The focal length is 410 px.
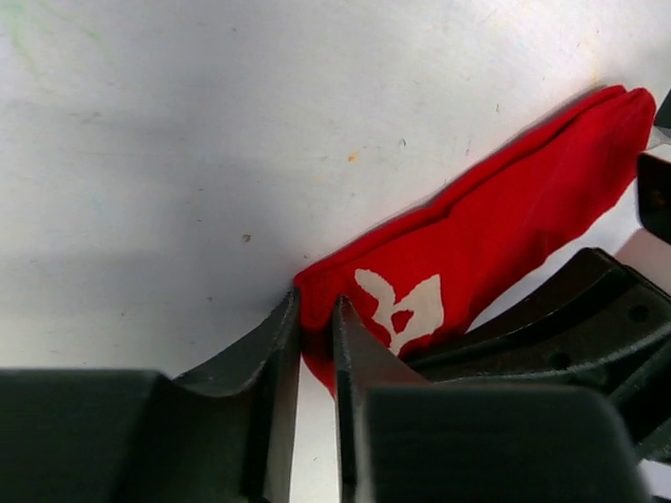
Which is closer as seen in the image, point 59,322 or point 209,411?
point 209,411

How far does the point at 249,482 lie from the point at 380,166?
4.25 inches

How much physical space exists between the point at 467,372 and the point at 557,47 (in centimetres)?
14.0

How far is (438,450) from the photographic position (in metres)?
0.031

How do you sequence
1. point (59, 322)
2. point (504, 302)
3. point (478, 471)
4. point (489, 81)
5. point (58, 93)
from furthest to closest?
point (504, 302), point (489, 81), point (59, 322), point (58, 93), point (478, 471)

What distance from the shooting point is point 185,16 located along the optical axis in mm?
93

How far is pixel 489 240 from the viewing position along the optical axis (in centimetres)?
18.8

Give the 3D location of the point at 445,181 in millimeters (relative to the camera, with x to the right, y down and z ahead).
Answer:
(45, -29, 170)

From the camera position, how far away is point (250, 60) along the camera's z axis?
10.5 centimetres

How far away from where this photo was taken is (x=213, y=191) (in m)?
0.116

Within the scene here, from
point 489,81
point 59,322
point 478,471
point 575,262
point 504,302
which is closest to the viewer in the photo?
point 478,471

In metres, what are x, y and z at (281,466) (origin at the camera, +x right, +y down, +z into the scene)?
(-0.012, 0.048, 0.092)

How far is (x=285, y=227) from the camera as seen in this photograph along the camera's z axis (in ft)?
0.446

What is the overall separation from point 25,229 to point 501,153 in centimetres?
17.2

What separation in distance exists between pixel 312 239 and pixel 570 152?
13.7 cm

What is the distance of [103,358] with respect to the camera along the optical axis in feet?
0.398

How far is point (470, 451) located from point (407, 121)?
0.422ft

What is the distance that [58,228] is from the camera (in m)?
0.099

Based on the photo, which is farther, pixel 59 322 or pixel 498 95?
pixel 498 95

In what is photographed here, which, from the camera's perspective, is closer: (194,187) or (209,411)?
(209,411)

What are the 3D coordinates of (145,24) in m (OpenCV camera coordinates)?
(-0.042, -0.050, 0.089)

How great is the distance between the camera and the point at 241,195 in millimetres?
122

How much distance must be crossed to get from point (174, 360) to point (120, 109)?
0.080m
